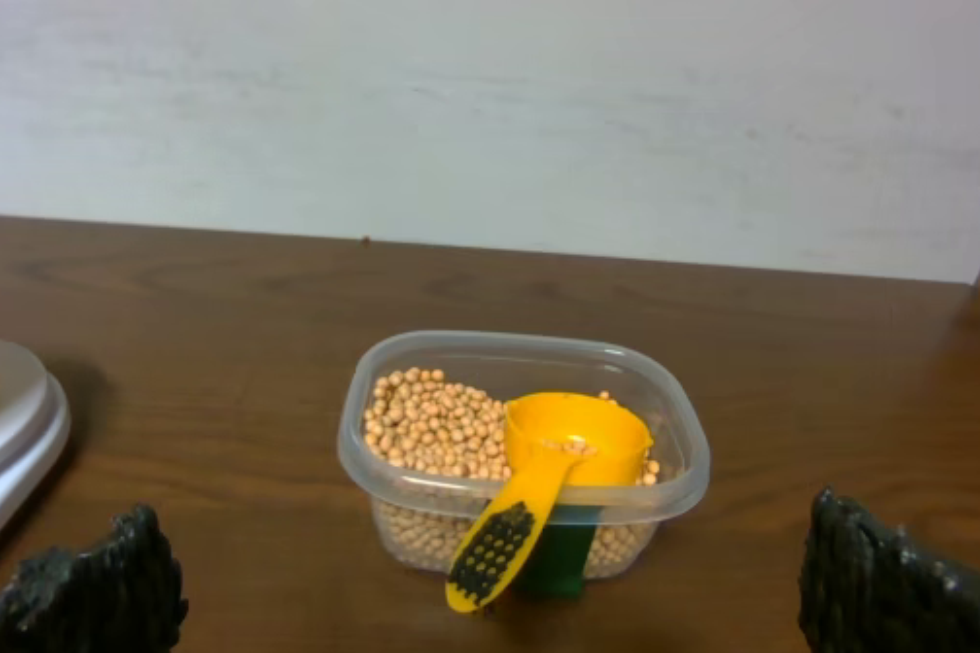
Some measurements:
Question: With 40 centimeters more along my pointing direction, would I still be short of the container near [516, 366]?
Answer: no

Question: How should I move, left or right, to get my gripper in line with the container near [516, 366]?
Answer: right

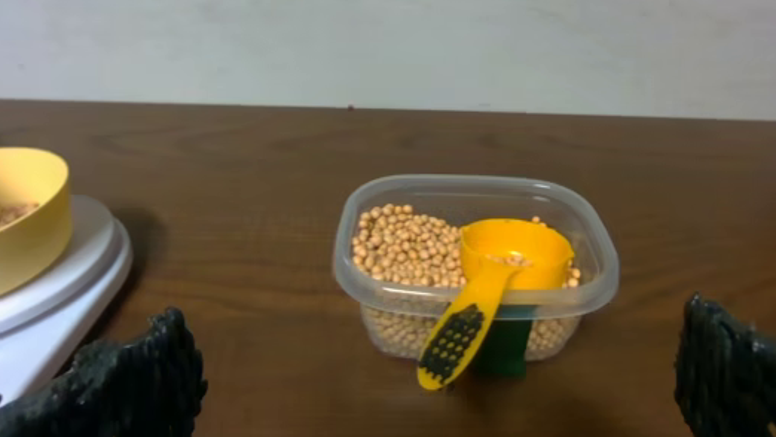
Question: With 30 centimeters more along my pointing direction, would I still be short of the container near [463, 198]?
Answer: no

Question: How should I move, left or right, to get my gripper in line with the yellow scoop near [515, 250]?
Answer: right

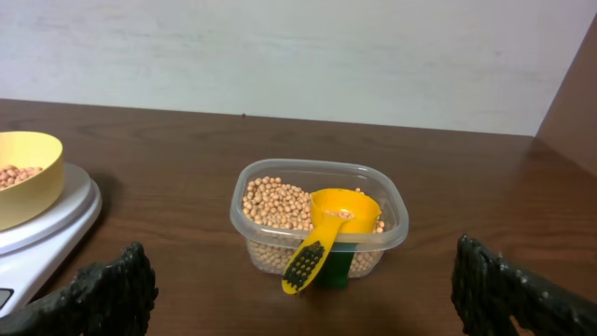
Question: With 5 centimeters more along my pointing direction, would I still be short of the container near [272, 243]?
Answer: yes

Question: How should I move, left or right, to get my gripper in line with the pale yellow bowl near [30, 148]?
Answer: left

